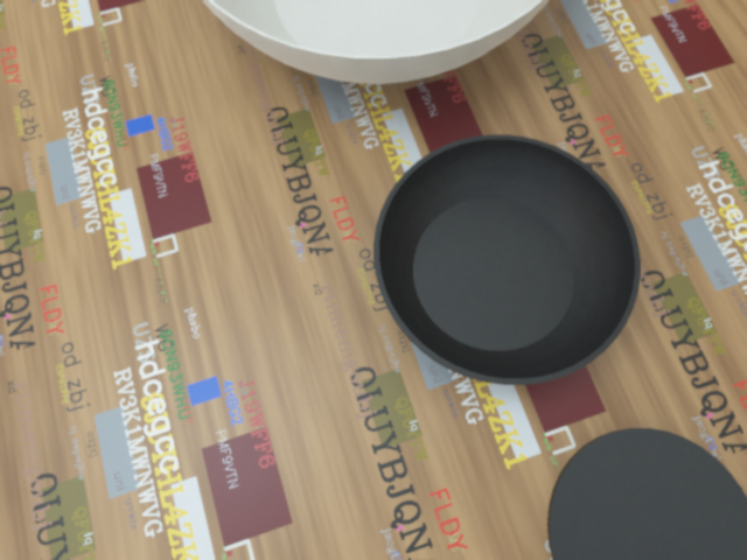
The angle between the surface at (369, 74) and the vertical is 20 deg.
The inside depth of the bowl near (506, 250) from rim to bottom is 3 centimeters.
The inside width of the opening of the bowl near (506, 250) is 11 centimeters.
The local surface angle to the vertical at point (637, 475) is 90 deg.
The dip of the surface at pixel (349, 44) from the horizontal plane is 0 deg.
